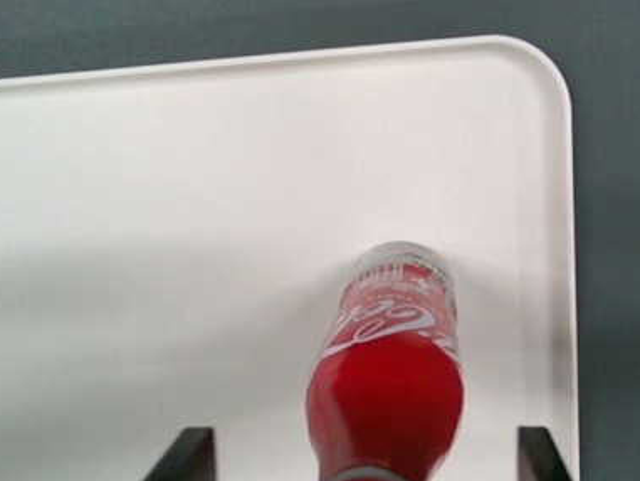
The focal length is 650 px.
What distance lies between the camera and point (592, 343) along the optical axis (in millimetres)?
309

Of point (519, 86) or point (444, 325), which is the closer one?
point (444, 325)

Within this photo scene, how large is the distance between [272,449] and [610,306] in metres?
0.188

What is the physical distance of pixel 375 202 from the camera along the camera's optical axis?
1.005 ft

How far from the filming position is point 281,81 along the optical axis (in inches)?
11.78

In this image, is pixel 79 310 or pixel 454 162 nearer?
pixel 454 162

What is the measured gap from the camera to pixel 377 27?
28.9 centimetres

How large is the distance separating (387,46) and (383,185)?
0.209 ft

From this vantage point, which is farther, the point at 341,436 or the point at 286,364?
the point at 286,364

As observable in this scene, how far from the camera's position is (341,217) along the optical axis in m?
0.311

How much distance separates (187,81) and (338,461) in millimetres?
200

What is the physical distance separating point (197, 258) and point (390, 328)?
0.142m

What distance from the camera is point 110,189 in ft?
1.064

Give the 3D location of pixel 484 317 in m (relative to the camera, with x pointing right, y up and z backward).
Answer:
(0.081, -0.038, -0.312)

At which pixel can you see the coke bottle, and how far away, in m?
[383, 412], 0.180 m

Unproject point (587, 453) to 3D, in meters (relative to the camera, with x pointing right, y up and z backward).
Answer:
(0.139, -0.111, -0.324)

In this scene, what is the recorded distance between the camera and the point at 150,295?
33.5 centimetres

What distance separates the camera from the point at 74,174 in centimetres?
32.5

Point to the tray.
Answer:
[108, 246]
